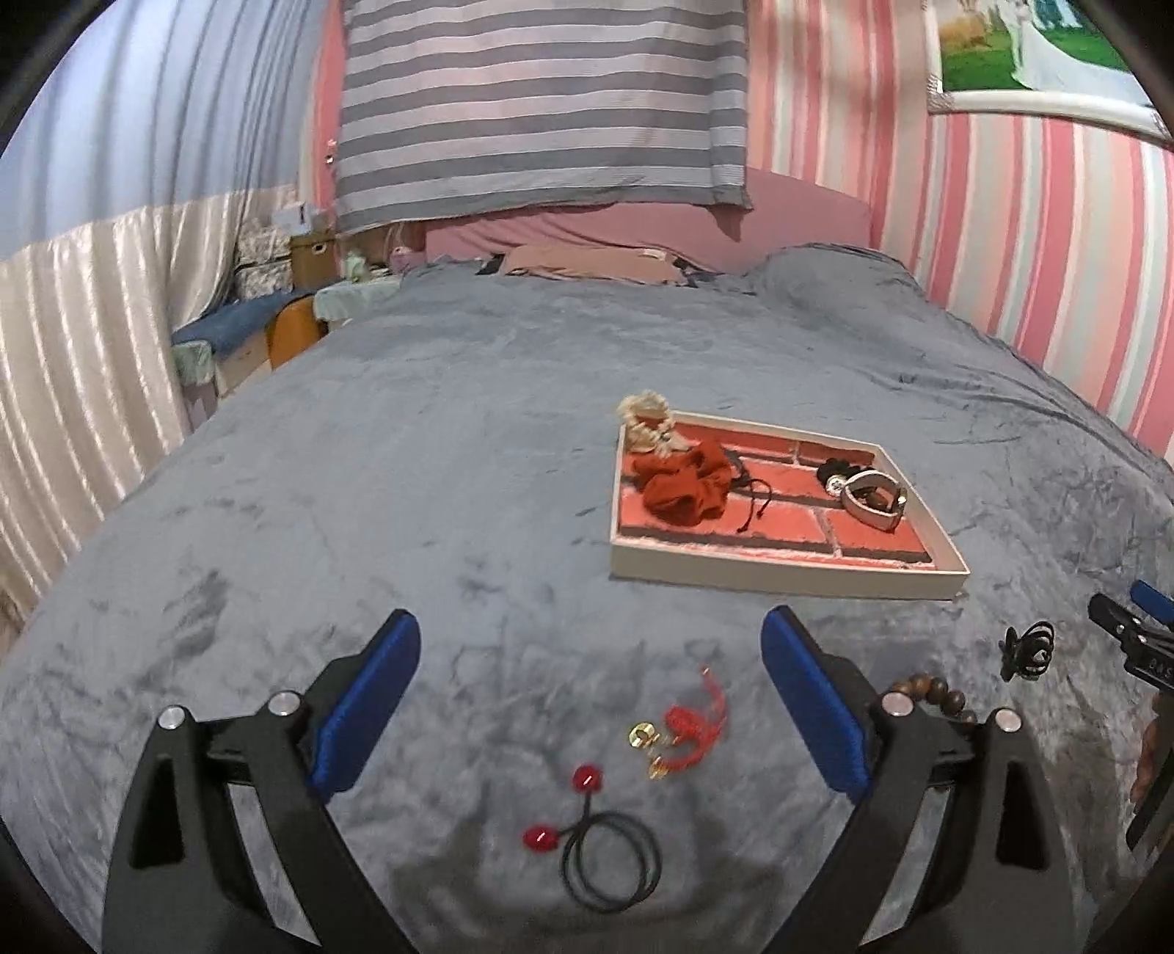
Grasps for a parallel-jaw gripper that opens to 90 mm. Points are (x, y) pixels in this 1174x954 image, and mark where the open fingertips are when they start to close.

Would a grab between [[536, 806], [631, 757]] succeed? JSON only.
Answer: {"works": true}

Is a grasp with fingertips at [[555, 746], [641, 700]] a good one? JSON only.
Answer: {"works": false, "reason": "misses"}

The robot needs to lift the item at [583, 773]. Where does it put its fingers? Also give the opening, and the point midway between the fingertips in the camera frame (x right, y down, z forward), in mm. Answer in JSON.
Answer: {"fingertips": [[553, 774], [623, 788]], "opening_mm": 37, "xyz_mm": [0, 154, 195]}

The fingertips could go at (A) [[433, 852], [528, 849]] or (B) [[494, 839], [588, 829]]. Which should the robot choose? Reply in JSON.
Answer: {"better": "B", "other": "finger_hits_object"}

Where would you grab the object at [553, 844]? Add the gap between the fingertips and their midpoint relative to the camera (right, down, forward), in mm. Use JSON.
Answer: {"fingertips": [[536, 810], [548, 870]], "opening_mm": 33, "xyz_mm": [-22, 172, 166]}

